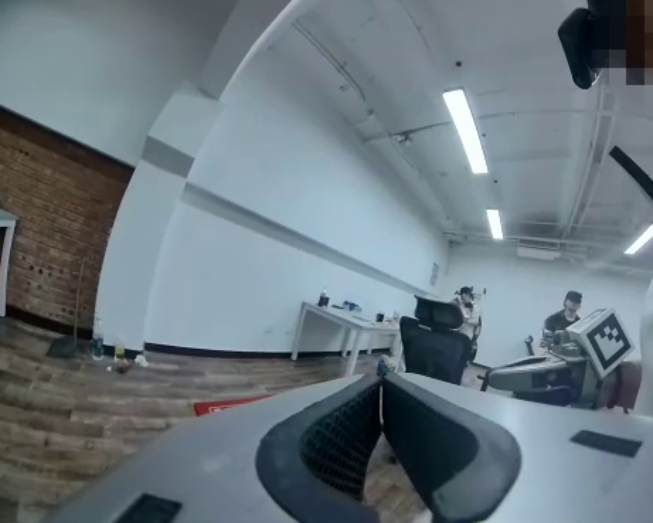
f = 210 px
[INFO] the point at [255, 109] range from camera: 1.85 meters
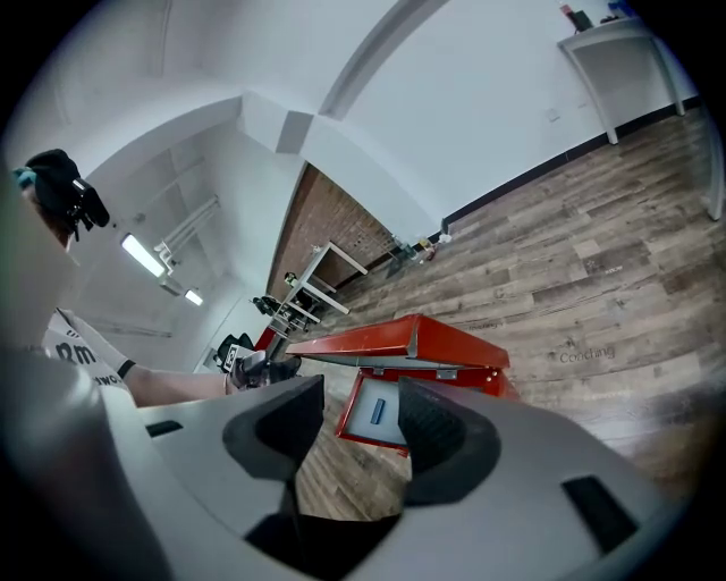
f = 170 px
[INFO] the point at [445, 304] range from camera: 1.00 meters
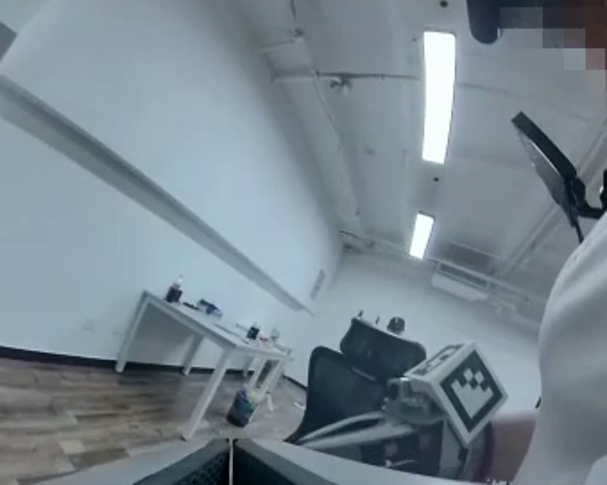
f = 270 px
[INFO] the point at [294, 217] range from camera: 3.55 meters
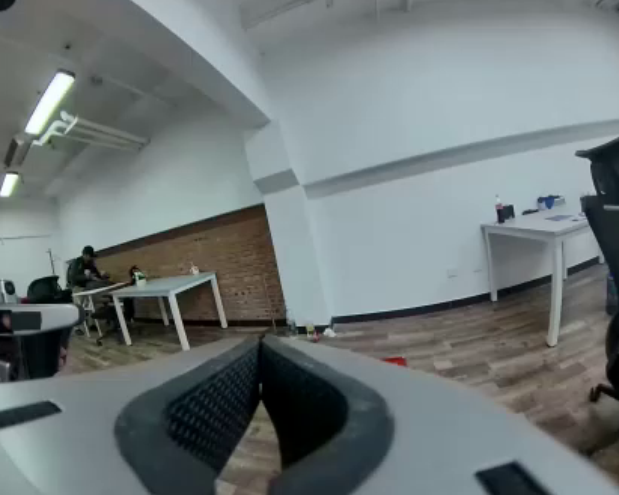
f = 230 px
[INFO] the point at [157, 172] range from camera: 2.55 meters
